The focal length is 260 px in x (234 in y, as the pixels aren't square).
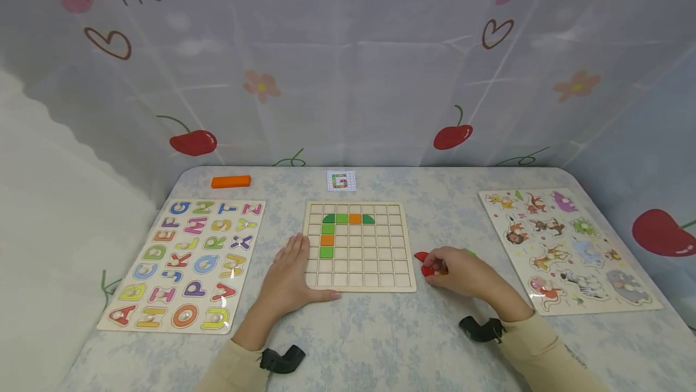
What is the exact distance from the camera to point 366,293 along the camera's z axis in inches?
18.65

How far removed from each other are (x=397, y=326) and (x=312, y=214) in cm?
29.5

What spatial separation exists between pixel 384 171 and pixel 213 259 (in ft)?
1.453

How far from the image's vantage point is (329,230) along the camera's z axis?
556mm

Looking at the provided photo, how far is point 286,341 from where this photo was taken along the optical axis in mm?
422

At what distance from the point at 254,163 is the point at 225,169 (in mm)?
77

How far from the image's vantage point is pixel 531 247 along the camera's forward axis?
52.4 cm

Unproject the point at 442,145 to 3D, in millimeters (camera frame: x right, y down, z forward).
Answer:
(238, -140, 641)

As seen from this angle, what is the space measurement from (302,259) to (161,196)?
0.393 meters

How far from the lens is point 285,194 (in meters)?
0.624

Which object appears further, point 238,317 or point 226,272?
point 226,272

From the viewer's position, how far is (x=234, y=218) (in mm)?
574

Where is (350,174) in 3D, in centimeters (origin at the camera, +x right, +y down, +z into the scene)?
(1.3, -5.9, 65.6)

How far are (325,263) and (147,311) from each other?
12.51 inches

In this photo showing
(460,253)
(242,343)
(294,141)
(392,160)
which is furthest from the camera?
(392,160)

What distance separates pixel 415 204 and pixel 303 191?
26.7cm

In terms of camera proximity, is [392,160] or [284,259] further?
[392,160]

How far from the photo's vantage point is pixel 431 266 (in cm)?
49.8

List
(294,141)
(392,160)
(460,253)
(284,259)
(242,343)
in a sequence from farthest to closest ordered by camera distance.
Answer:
1. (392,160)
2. (294,141)
3. (284,259)
4. (460,253)
5. (242,343)

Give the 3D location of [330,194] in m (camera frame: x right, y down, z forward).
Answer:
(-0.037, -0.005, 0.628)

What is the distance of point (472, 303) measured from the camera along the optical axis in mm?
461

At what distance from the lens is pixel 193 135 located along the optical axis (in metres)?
0.600

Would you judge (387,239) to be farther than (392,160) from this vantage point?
No
